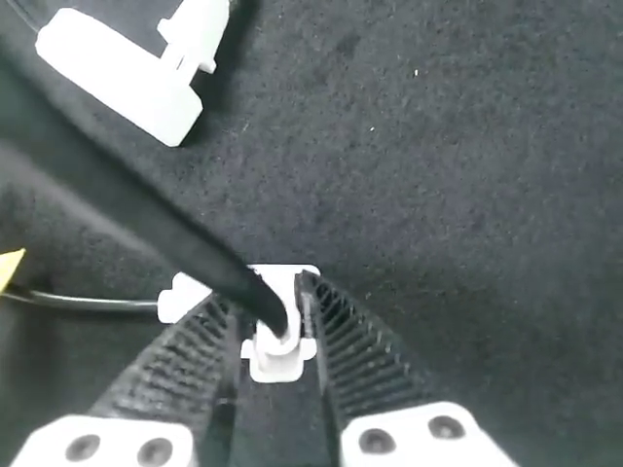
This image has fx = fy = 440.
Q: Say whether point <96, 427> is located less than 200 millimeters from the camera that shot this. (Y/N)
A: Y
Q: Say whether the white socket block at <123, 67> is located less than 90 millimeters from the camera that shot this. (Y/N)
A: N
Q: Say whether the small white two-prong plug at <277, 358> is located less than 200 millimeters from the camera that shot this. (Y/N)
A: Y
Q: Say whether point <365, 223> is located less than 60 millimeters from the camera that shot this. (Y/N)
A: N
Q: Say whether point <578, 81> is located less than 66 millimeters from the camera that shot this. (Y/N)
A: N
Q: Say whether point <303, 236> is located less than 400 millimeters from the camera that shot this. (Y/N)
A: Y
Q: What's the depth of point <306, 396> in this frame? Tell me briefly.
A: 162 millimeters or so.
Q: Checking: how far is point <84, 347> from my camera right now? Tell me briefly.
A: 173 millimeters, roughly.
